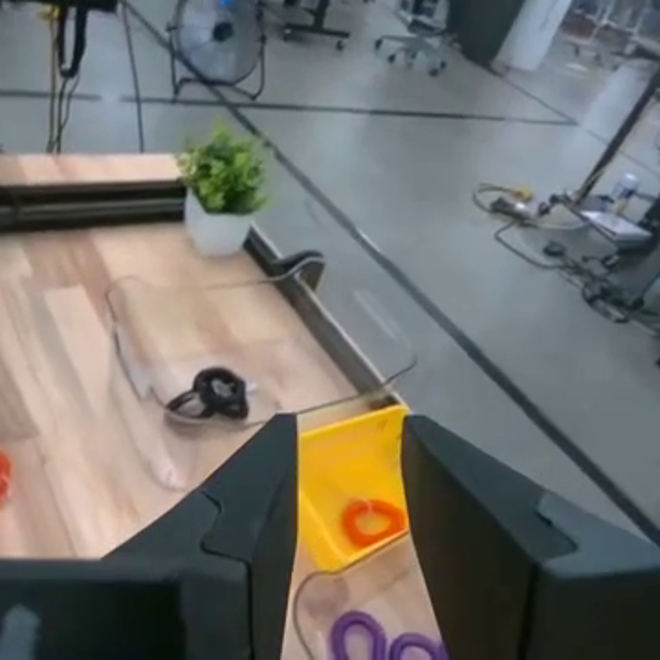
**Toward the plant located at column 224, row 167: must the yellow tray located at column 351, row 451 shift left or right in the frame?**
Left

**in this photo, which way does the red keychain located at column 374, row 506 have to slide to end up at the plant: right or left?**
Left

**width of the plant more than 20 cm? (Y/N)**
N

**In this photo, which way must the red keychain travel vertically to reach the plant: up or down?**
Up

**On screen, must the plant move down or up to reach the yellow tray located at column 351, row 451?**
Down

